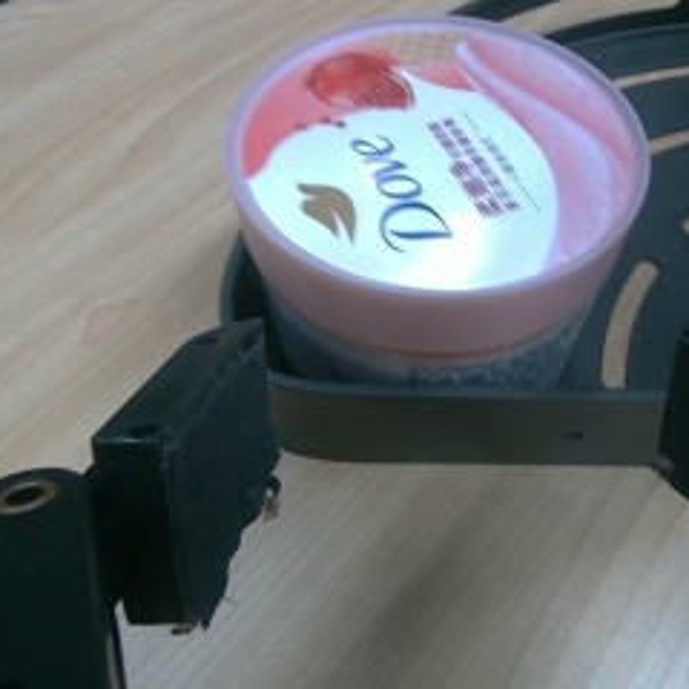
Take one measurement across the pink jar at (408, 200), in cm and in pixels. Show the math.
Real size ≈ 8.5 cm
Endpoints: (239, 200), (641, 200)
Size in pixels = 641 - 239 = 402 px
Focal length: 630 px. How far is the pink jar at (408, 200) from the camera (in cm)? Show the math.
Distance from the camera = focal length * real size / size in pixels = 630 * 8.5 / 402 = 13.3 cm
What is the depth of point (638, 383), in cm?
19.0
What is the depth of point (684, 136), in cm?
25.5
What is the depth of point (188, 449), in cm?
6.7
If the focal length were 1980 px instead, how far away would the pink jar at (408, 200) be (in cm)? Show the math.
Distance from the camera = focal length * real size / size in pixels = 1980 * 8.5 / 402 = 41.9 cm
